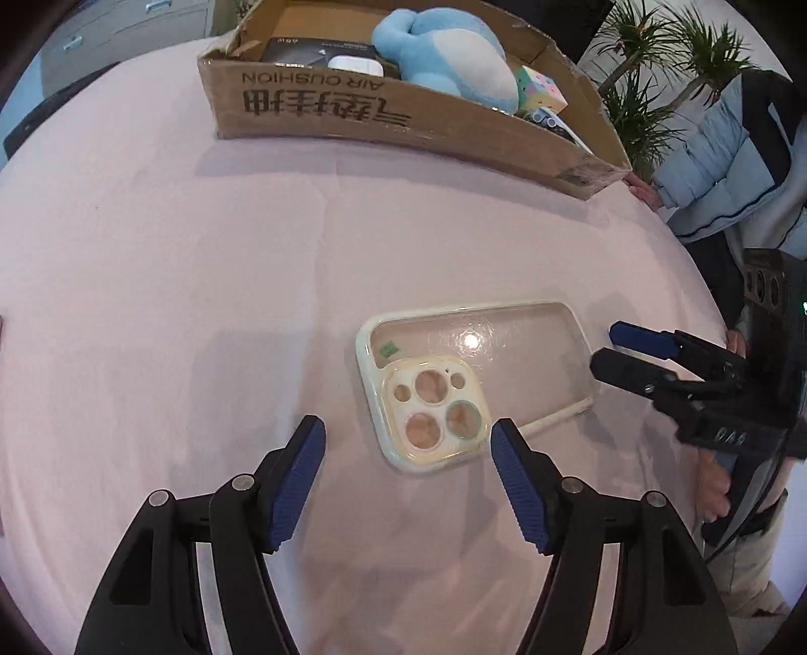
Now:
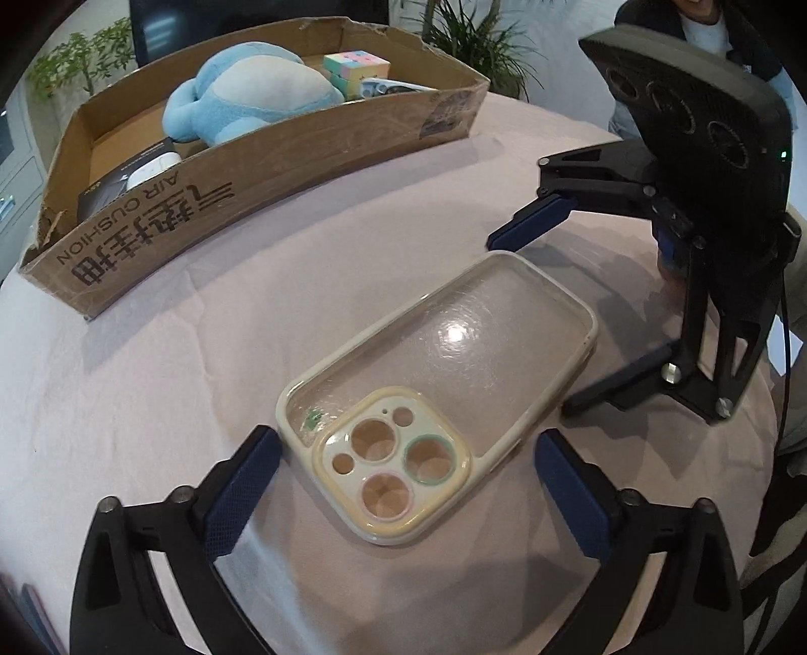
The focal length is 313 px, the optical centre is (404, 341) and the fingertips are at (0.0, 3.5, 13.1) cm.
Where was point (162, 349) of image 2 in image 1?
[286, 199]
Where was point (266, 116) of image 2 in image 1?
[461, 87]
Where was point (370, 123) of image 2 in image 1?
[530, 145]
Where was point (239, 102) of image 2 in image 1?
[447, 61]
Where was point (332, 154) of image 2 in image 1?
[490, 148]
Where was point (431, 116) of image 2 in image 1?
[574, 168]
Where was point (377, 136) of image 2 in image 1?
[527, 156]
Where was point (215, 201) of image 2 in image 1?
[388, 121]
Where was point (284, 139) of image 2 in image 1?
[468, 115]
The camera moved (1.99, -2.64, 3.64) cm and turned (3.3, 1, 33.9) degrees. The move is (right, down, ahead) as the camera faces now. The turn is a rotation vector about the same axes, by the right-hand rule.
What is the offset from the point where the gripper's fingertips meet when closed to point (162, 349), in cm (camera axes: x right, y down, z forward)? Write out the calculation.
Match in image 1: (286, 199)
Lens distortion: too large to triangulate
Estimated depth ≈ 12.0 cm
Right of the camera ≈ -11.9 cm
Down from the camera ≈ 0.4 cm
Offset = (right, down, depth) - fingertips = (-11.9, 0.4, 12.0) - (0.0, 3.5, 13.1) = (-11.9, -3.1, -1.1) cm
If I closed now, would that point be between the fingertips? no
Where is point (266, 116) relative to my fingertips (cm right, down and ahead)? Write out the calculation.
Match in image 1: (461, 87)
Lens distortion: too large to triangulate
Estimated depth ≈ 17.0 cm
Right of the camera ≈ -10.3 cm
Down from the camera ≈ -16.8 cm
Offset = (right, down, depth) - fingertips = (-10.3, -16.8, 17.0) - (0.0, 3.5, 13.1) = (-10.3, -20.3, 3.9) cm
If I closed now, would that point be between the fingertips? no
